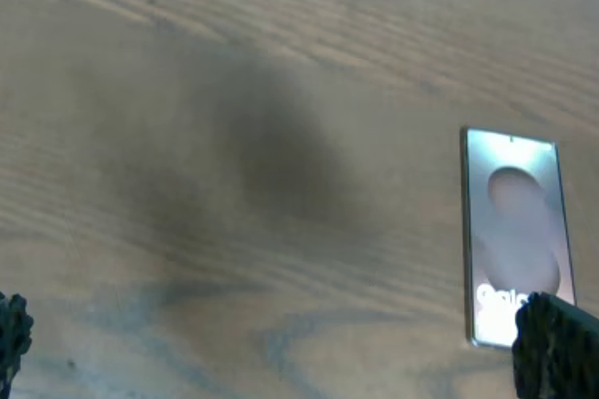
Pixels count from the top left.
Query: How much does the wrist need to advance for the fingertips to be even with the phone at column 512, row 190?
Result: 0.266 meters
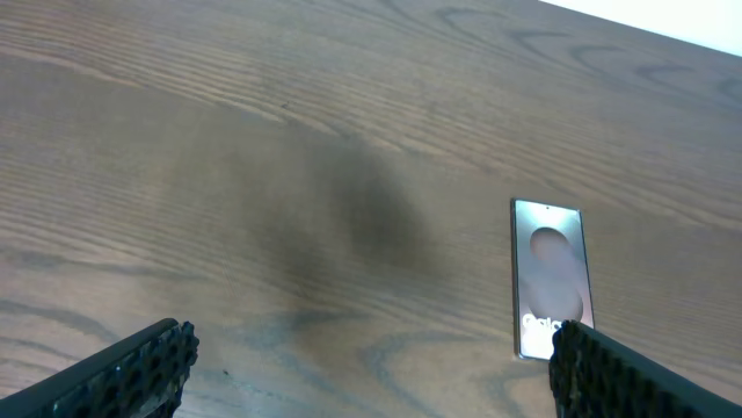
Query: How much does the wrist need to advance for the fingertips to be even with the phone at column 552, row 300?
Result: 0.221 meters
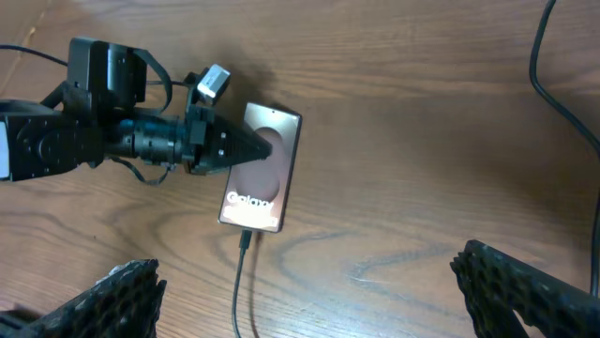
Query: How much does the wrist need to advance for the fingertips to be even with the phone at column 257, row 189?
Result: 0.279 meters
